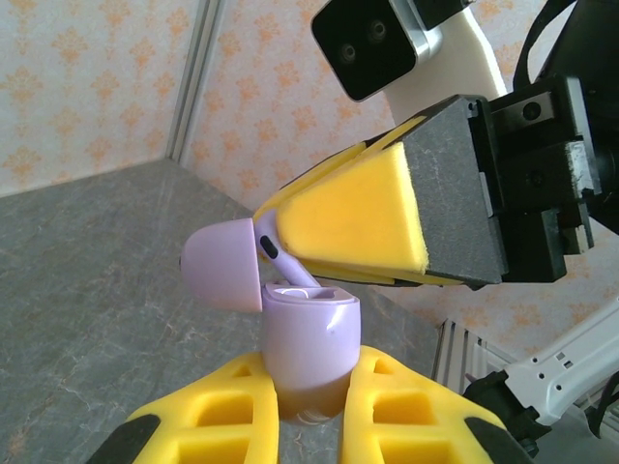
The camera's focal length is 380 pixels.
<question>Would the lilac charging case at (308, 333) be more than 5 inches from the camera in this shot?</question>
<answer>No.</answer>
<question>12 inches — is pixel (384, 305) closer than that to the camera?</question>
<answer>No.</answer>
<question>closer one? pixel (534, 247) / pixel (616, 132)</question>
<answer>Pixel (534, 247).</answer>
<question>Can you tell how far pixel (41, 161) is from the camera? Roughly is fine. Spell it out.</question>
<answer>Twenty-five inches.</answer>
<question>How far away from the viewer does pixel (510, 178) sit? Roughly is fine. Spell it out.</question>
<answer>Five inches.</answer>
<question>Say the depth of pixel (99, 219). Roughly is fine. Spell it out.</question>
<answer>Twenty-four inches.</answer>
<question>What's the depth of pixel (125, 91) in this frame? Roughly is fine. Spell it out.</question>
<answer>Twenty-eight inches.</answer>
